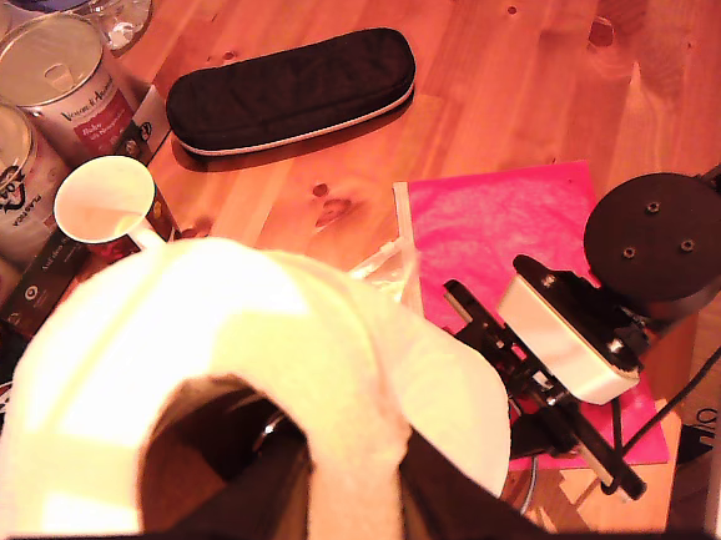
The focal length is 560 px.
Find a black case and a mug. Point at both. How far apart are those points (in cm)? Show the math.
Black case: at (291, 89), depth ~ 52.5 cm
Mug: at (107, 201), depth ~ 47.0 cm
Gap across the image ~ 18.7 cm
Depth gap = 52.5 - 47.0 = 5.5 cm
Straight-line distance = sqrt(gap across the image**2 + depth gap**2) = sqrt(18.7**2 + 5.5**2) = 19.5 cm
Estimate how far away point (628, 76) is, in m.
0.54
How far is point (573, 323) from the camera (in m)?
0.27
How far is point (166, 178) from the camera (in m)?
0.56
